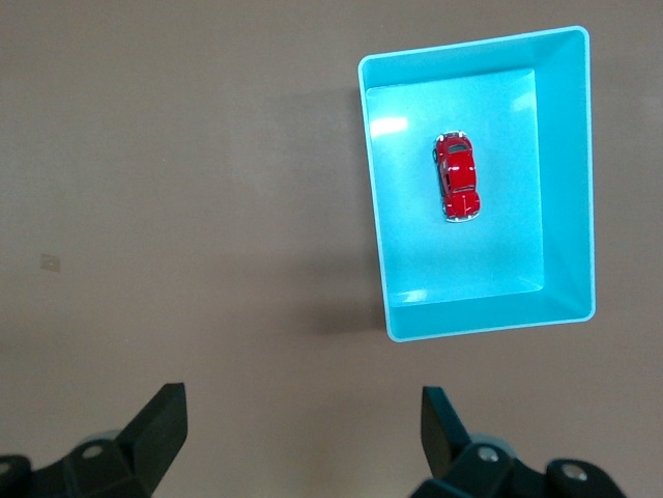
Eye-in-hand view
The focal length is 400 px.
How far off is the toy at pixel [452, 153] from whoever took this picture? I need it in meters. ~0.498 m.
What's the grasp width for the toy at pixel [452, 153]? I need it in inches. ~1.7 in.
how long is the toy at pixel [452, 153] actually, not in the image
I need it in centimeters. ~11.6 cm.
